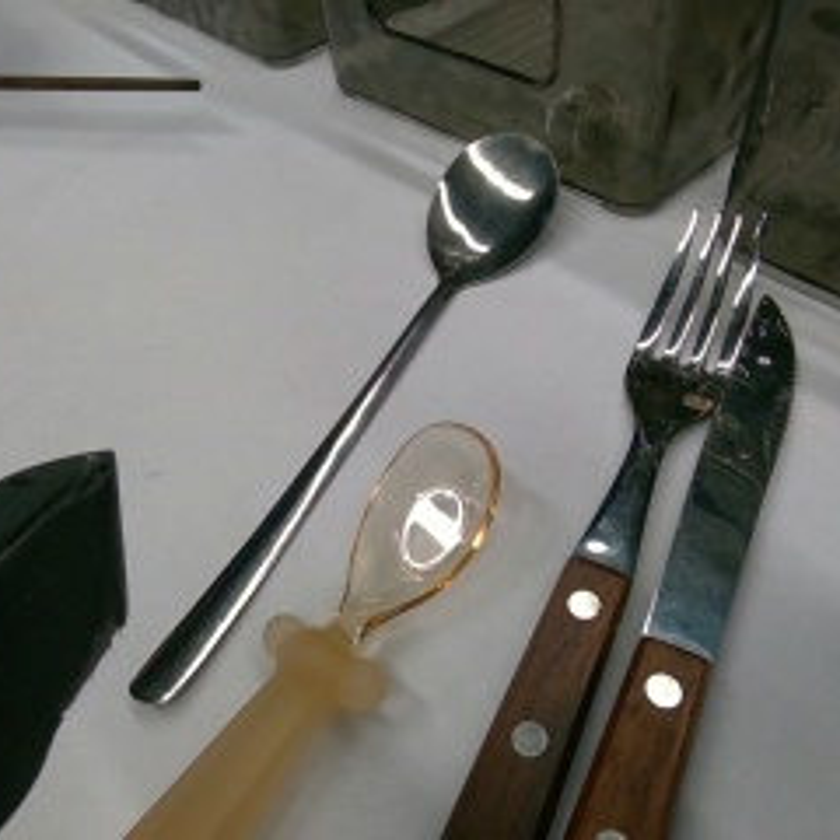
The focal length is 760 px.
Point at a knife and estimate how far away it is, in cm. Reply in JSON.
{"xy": [628, 796], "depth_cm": 11.8}
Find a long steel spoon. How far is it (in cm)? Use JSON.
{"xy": [498, 183], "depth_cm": 21.5}
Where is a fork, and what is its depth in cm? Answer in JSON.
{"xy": [673, 372], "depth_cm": 18.1}
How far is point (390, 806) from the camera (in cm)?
13.0
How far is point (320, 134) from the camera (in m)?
0.28
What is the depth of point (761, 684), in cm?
13.6
